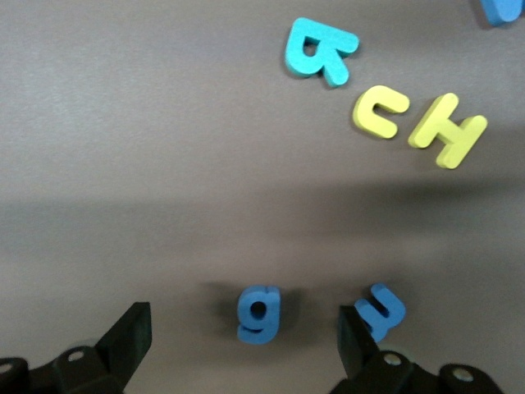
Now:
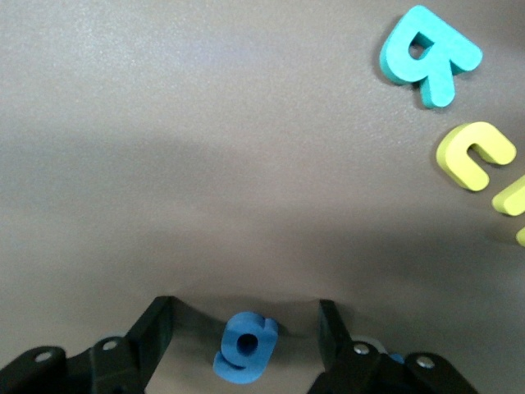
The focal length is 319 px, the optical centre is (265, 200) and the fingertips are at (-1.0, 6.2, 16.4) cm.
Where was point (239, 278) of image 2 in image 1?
[238, 261]
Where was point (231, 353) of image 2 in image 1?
[248, 321]
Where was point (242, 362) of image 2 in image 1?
[258, 325]
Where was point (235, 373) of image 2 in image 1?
[256, 337]
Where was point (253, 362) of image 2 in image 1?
[268, 324]
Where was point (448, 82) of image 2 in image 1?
[340, 65]
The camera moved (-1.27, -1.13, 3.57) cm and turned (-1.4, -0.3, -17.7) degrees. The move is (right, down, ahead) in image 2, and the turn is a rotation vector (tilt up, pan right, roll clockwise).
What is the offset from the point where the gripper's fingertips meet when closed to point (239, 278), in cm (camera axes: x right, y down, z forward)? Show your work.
Match in image 1: (238, 261)
Lens distortion: small
With the camera's turn undone = (238, 261) rotated by (1.4, 0.3, 17.7) degrees = (224, 242)
Shift in y = 242 - 278 = -36 px
Pixels from centre = 242 - 200 = 42 px
Depth = (focal length * move down - pixels from centre * move ahead) / shift = (319 * (-1.13) - 42 * 3.57) / (-36) = (-360.47 - 149.94) / (-36) = -510.41 / (-36) = 14.2 cm
Right of the camera = (x - centre x) * depth / focal length = (239 - 265) * 14.2 / 319 = -1.2 cm
Down from the camera = (y - centre y) * depth / focal length = (278 - 200) * 14.2 / 319 = 3.5 cm
Offset = (right, down, depth) - fingertips = (-1.2, 3.5, 14.2) - (-1.0, 6.2, 16.4) = (-0.2, -2.7, -2.2) cm
If I closed now, would that point be between the fingertips? no
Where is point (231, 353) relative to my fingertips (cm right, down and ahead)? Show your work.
Match in image 1: (248, 321)
Lens distortion: small
With the camera's turn undone = (248, 321) rotated by (1.4, 0.3, 17.7) degrees = (215, 302)
Shift in y = 302 - 353 = -51 px
Pixels from centre = 302 - 200 = 102 px
Depth = (focal length * move down - pixels from centre * move ahead) / shift = (319 * (-1.13) - 102 * 3.57) / (-51) = (-360.47 - 364.14) / (-51) = -724.61 / (-51) = 14.2 cm
Right of the camera = (x - centre x) * depth / focal length = (231 - 265) * 14.2 / 319 = -1.5 cm
Down from the camera = (y - centre y) * depth / focal length = (353 - 200) * 14.2 / 319 = 6.8 cm
Offset = (right, down, depth) - fingertips = (-1.5, 6.8, 14.2) - (-1.0, 6.2, 16.4) = (-0.5, 0.6, -2.2) cm
If I closed now, would that point be between the fingertips? yes
